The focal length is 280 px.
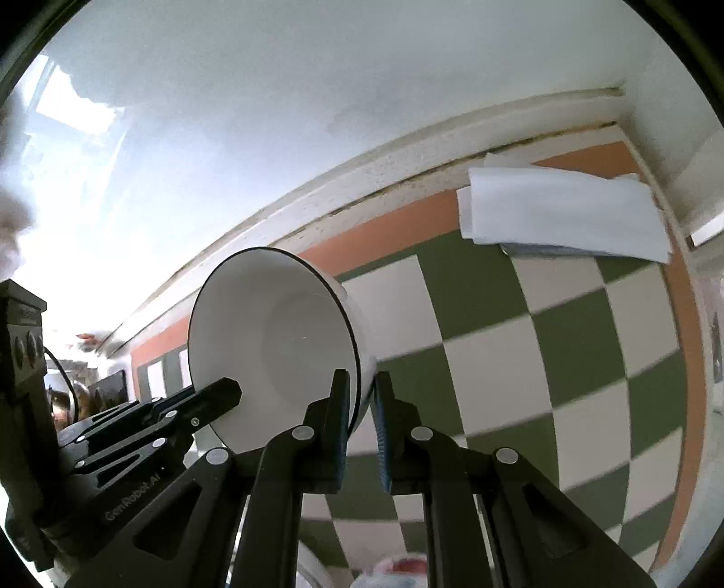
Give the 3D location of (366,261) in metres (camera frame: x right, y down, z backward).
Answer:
(0.007, -0.040, -0.246)

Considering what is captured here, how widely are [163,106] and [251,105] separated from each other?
63mm

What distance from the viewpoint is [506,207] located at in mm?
187

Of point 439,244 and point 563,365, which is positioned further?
point 439,244

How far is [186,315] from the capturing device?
1.157 feet

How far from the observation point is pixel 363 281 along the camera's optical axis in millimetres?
245

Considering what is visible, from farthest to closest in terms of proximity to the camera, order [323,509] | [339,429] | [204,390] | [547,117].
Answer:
[323,509] > [547,117] > [204,390] > [339,429]

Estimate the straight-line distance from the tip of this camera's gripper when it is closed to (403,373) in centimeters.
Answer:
9.9

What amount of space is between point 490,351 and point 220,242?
292 mm

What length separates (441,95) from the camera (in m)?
0.163

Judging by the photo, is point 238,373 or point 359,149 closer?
point 238,373

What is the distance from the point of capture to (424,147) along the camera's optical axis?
20.7 centimetres

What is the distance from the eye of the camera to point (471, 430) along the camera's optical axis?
19.1 centimetres

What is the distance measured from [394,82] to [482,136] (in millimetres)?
97

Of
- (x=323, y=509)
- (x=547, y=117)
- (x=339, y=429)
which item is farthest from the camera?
(x=323, y=509)

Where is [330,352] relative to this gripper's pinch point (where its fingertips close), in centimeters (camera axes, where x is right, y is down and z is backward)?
(-1.7, -1.1, -2.0)

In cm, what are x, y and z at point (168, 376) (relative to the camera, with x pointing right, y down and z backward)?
(-31.5, 11.6, -36.7)

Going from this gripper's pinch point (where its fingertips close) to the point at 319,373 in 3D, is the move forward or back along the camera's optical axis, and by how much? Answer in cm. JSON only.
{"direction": "forward", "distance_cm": 2.3}

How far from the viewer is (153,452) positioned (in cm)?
8.6

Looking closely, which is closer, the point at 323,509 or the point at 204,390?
the point at 204,390

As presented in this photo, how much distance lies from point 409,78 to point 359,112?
4.7cm

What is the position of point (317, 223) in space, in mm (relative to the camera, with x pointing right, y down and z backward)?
(-43, -85, -273)

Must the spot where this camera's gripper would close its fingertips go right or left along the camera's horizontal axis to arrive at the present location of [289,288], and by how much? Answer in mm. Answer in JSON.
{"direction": "left", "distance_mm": 40}

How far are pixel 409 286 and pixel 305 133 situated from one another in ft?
0.494

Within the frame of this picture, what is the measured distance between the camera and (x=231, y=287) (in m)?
0.143

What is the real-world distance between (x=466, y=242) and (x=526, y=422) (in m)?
0.154

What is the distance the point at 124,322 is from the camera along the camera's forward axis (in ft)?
1.299
